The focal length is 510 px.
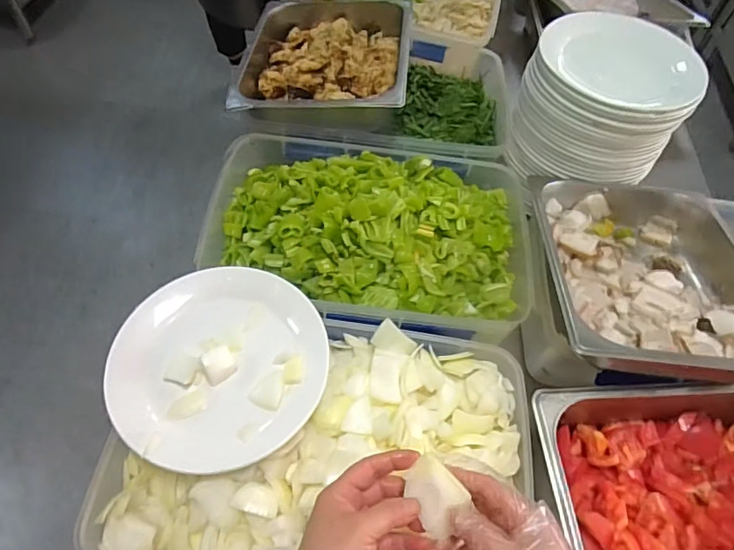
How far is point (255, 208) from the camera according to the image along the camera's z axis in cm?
73.4

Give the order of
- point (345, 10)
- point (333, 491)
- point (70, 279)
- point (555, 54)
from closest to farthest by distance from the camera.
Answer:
point (333, 491) < point (555, 54) < point (345, 10) < point (70, 279)

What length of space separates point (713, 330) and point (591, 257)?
0.554 ft

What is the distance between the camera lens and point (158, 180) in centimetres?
232.9

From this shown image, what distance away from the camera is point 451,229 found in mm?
707

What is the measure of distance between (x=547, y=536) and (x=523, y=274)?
1.304 ft

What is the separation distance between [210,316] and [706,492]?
62.1cm

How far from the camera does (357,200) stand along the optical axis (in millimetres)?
675

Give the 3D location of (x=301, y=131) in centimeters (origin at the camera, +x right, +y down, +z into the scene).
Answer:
(-10.5, -23.0, 82.0)

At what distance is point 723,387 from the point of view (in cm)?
60.4

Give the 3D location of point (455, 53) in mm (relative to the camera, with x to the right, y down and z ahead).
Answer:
(174, -433, 999)

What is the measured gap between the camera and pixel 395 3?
2.975 ft

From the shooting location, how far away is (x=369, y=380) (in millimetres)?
570

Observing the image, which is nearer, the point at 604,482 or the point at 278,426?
the point at 278,426

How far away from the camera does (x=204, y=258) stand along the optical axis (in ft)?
2.218

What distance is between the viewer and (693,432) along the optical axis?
63.0 centimetres

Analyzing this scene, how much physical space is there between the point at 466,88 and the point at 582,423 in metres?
0.628

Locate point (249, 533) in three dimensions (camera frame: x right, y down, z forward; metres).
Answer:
(-0.115, 0.252, 0.499)

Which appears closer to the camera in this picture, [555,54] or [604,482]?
[604,482]

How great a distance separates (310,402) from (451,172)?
429 mm

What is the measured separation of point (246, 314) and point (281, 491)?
0.202 meters

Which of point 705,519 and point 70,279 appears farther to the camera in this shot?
point 70,279

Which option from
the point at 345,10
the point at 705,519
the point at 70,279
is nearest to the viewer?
the point at 705,519
